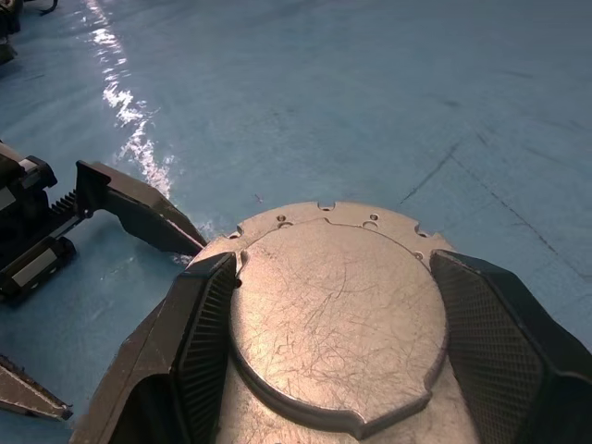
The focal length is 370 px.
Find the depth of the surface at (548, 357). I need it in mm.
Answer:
60 mm
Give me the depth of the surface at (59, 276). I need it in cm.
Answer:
17.3 cm
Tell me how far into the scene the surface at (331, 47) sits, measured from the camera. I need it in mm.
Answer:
322 mm
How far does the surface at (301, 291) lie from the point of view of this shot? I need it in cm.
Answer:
9.6 cm
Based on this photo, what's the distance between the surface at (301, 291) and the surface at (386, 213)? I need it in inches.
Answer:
1.8 in
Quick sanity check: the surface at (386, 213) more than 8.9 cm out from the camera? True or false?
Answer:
True
